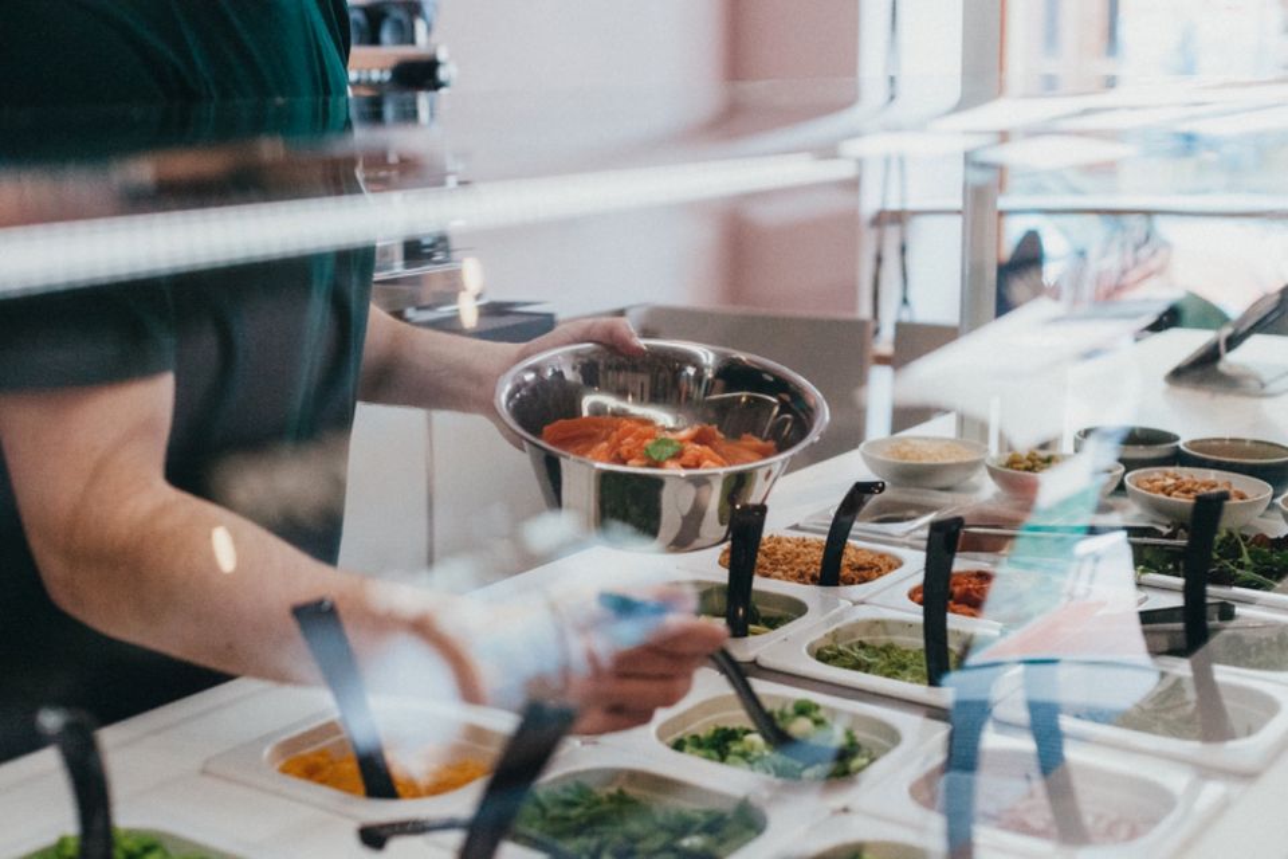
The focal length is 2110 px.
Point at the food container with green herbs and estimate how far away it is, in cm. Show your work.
Pixel: (800, 713)
Edge pixels: (604, 737), (939, 734)
Span in pixels = √((939 - 604)² + (737 - 734)²) = 335 px
Actual span ≈ 20.4 cm
Distance from the camera = focal length × actual span / span in pixels = 2110 × 20.4 / 335 = 128.5 cm
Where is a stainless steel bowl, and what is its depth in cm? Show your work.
Pixel: (668, 404)
Edge pixels: (505, 420), (821, 434)
Span in pixels = √((821 - 505)² + (434 - 420)²) = 316 px
Actual span ≈ 20.7 cm
Distance from the camera = focal length × actual span / span in pixels = 2110 × 20.7 / 316 = 138.2 cm
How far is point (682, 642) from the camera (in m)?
1.207
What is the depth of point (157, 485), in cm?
109.2
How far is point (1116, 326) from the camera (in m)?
2.078
